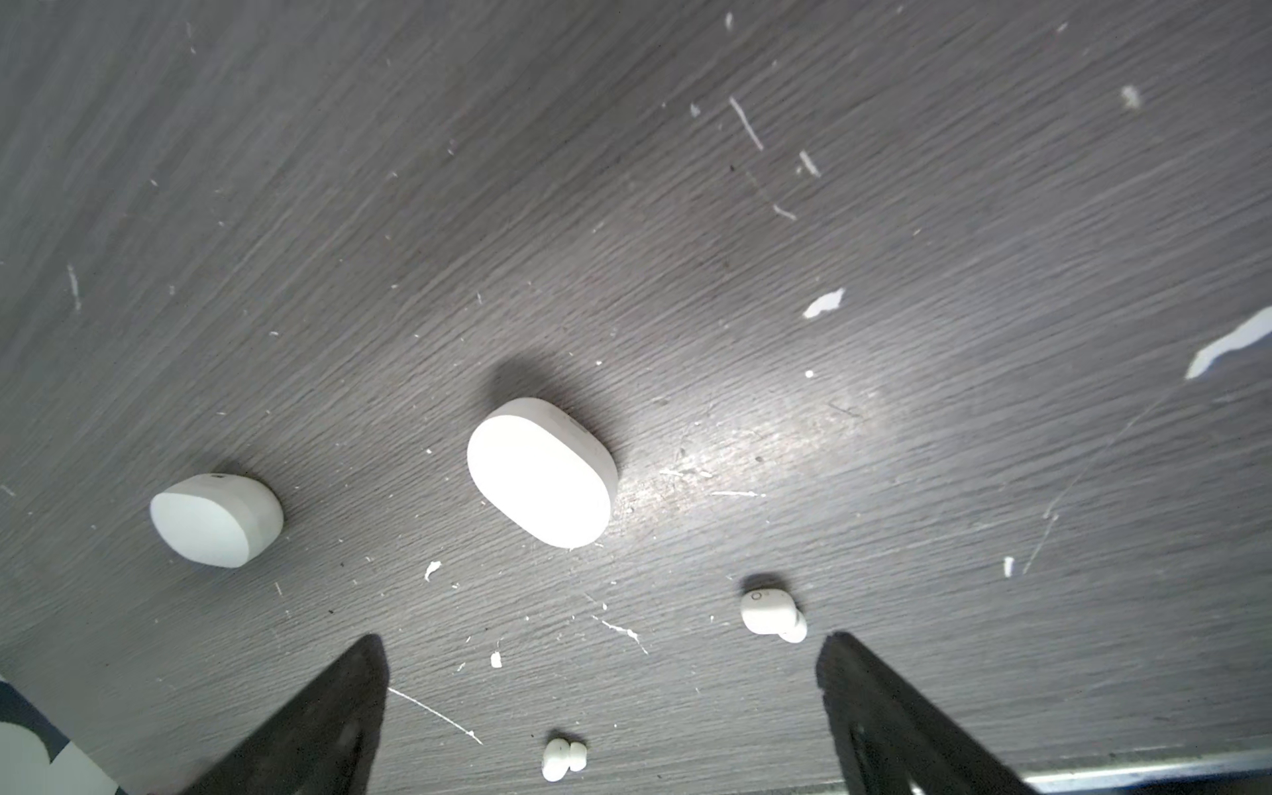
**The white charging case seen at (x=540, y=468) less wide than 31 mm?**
no

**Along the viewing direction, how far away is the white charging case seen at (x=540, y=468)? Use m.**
roughly 0.161 m

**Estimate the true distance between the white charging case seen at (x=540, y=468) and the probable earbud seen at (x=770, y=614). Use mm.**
roughly 107 mm

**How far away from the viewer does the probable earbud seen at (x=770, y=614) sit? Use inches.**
roughly 6.9 in

